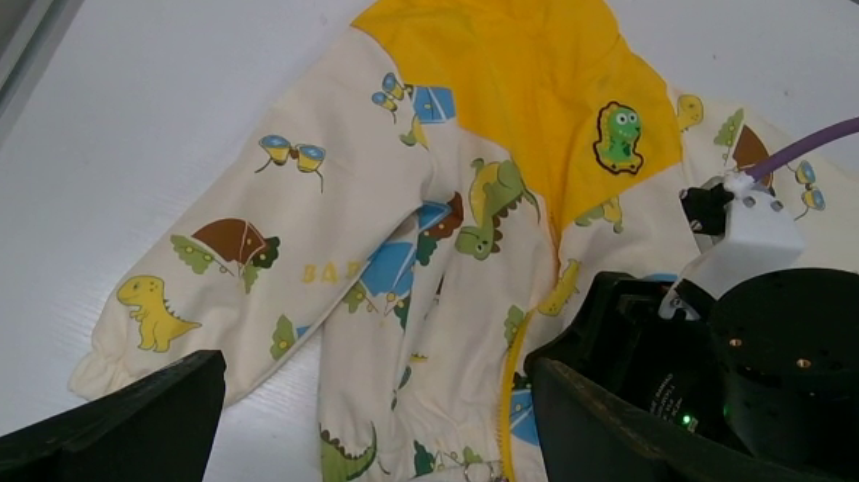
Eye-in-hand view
### Which is horizontally closer to the image's left edge, the jacket at [369, 169] or the yellow zipper at [506, 433]?
[A] the jacket
[B] the yellow zipper
A

### Measuring how far the yellow zipper at [506, 433] is from the jacket at [369, 169], with the tape's end hooked on the yellow zipper at [506, 433], which way does the tape run across the photo: left or right?
[A] left
[B] right
A

